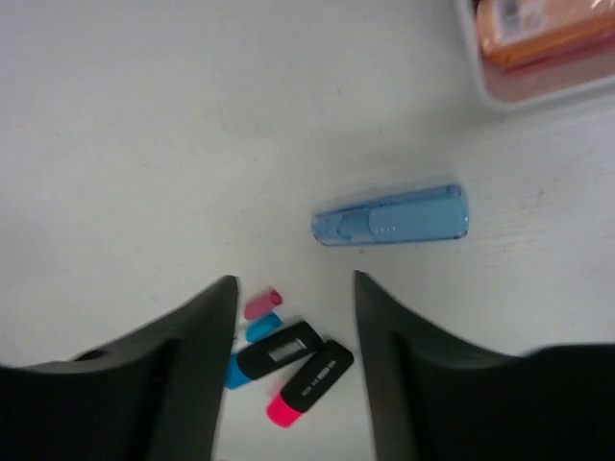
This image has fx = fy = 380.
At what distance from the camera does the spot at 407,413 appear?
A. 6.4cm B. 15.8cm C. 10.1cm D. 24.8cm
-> A
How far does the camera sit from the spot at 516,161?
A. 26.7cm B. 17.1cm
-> B
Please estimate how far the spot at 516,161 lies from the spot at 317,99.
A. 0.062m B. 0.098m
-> B
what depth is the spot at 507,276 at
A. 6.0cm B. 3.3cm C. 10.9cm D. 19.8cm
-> D
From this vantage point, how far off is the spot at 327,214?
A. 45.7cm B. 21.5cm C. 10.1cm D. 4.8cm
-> B
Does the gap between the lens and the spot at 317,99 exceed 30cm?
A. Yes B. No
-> B
